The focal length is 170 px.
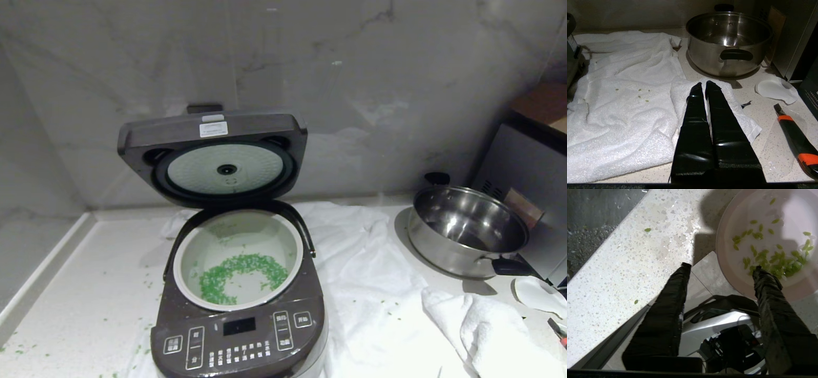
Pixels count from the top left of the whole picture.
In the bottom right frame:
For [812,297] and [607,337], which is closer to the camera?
[812,297]

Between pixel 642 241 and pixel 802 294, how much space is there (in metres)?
0.21

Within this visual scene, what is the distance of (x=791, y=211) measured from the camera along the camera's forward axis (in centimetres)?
19.0

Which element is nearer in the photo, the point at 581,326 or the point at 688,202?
the point at 688,202

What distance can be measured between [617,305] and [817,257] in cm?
28.5

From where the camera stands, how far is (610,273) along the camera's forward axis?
260mm

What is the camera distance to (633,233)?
0.767 feet

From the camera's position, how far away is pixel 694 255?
0.23m

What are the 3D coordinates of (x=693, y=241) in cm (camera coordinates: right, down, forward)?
(0.1, -5.5, 22.2)

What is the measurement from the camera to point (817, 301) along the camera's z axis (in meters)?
0.21

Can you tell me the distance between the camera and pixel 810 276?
18.8 centimetres

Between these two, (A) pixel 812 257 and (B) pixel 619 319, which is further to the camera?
(B) pixel 619 319

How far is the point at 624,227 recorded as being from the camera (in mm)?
234

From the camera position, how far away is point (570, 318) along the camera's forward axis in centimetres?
30.2

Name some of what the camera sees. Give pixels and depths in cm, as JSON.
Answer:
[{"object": "bowl", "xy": [785, 241], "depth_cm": 19.9}]

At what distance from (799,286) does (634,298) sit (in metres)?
0.23

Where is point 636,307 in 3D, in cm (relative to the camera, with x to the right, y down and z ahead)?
(-8.8, 3.8, 27.2)

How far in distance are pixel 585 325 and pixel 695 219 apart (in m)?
0.26
